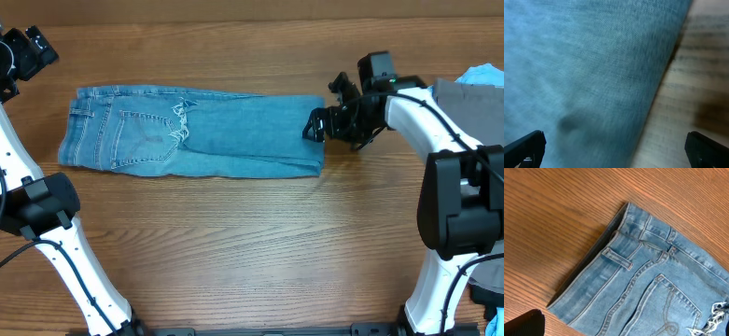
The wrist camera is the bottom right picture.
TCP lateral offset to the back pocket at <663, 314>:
right by 0.04 m
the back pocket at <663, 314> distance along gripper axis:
0.18 m
